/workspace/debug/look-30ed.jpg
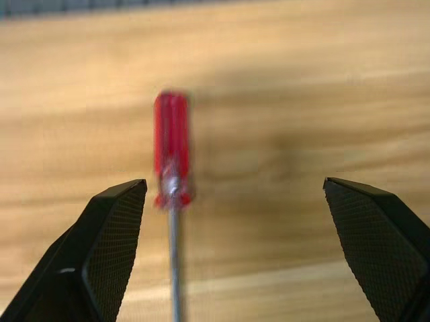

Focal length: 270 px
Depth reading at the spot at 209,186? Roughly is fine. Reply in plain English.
I'd say 19cm.
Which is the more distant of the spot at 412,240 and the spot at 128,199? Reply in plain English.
That would be the spot at 128,199.
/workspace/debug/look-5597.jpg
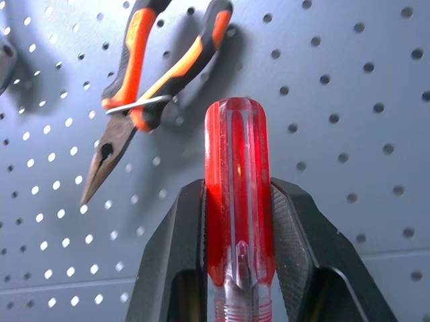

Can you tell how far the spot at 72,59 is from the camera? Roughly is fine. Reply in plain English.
21cm or so.
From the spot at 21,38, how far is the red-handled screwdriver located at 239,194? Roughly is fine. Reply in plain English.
I get 25cm.
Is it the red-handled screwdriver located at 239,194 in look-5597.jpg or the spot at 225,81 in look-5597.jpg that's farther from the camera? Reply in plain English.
The spot at 225,81 in look-5597.jpg lies farther out.
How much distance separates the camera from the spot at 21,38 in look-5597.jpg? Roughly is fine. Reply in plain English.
Estimated at 23cm.
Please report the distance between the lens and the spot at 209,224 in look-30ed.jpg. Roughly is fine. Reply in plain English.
Looks like 18cm.
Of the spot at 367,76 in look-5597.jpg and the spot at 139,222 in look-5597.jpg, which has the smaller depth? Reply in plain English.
It's the spot at 367,76 in look-5597.jpg.
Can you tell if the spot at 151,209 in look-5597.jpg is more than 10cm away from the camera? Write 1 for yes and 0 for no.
1
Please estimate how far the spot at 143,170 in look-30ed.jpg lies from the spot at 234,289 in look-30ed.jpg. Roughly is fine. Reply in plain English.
Close to 10cm.
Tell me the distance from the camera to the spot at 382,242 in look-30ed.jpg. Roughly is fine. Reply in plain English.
The spot at 382,242 in look-30ed.jpg sits about 7cm away.
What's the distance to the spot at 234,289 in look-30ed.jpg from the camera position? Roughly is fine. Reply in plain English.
Roughly 17cm from the viewpoint.
